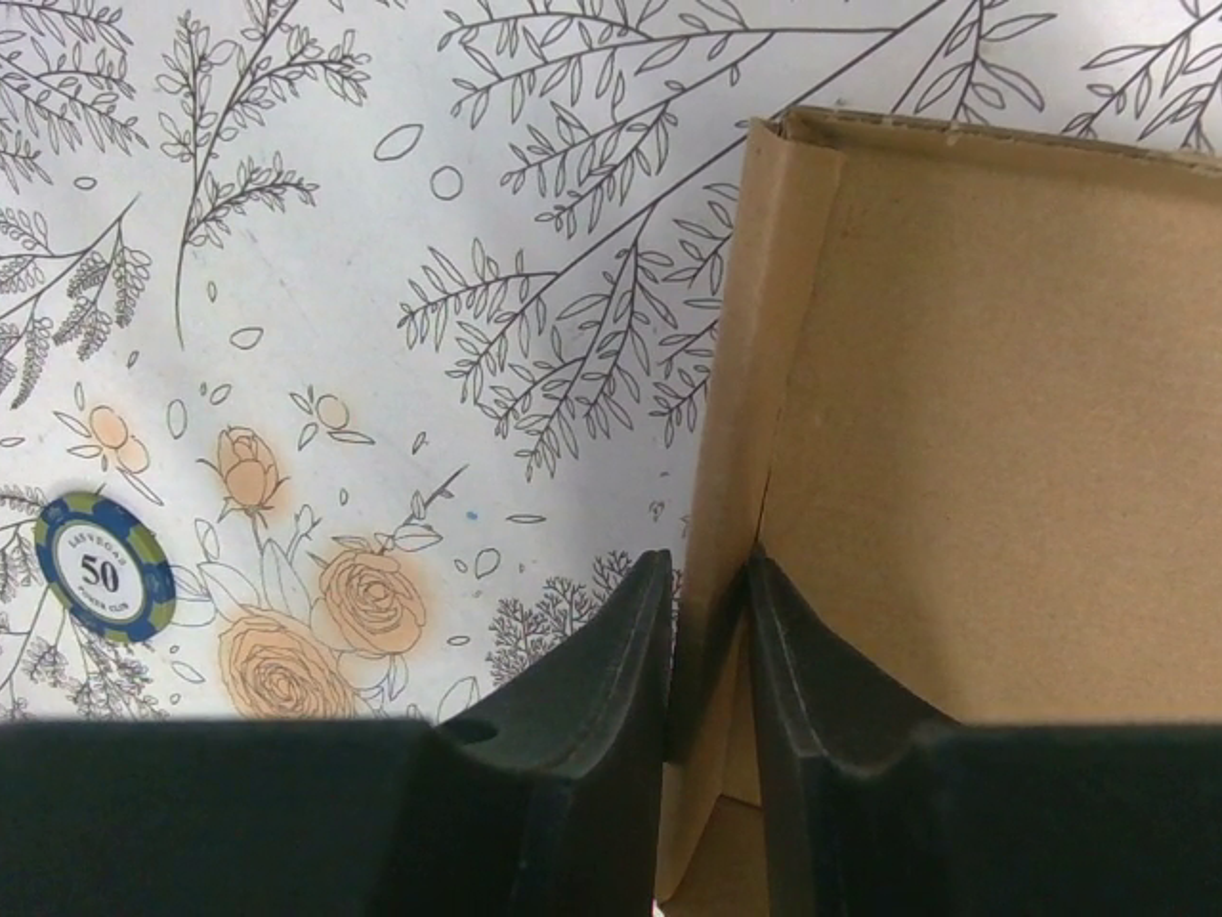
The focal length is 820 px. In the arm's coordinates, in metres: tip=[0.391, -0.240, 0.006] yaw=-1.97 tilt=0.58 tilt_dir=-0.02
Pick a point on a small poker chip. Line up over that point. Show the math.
Small poker chip: pixel (107, 574)
Where the gripper would land: (715, 571)
Gap right in the image ≈ -0.157 m
Gap up in the image ≈ -0.025 m
Image right, in the arm's axes = (cos(yaw), sin(yaw)) = (cos(-1.97), sin(-1.97)) = (-0.389, -0.921)
Image up, in the arm's axes = (-sin(yaw), cos(yaw)) = (0.921, -0.389)
Move = gap right × image right + gap up × image up = -0.157 × (-0.389, -0.921) + (-0.025) × (0.921, -0.389) = (0.038, 0.154) m
Target = tip + move = (0.391, -0.240) + (0.038, 0.154) = (0.429, -0.086) m
Length of the move = √(0.038² + 0.154²) = 0.159 m
Already lined up (within 0.02 m)? 0.159 ≥ 0.02, so no
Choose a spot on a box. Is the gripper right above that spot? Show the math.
Box: pixel (1119, 434)
Where the gripper would land: (715, 571)
Gap right in the image ≈ 0.063 m
Gap up in the image ≈ 0.030 m
Image right, in the arm's axes = (cos(yaw), sin(yaw)) = (cos(-1.97), sin(-1.97)) = (-0.389, -0.921)
Image up, in the arm's axes = (-sin(yaw), cos(yaw)) = (0.921, -0.389)
Move = gap right × image right + gap up × image up = 0.063 × (-0.389, -0.921) + 0.030 × (0.921, -0.389) = (0.003, -0.070) m
Target = tip + move = (0.391, -0.240) + (0.003, -0.070) = (0.394, -0.310) m
Length of the move = √(0.003² + (-0.070)²) = 0.070 m
Lined up (within 0.02 m)? 0.070 ≥ 0.02, so no
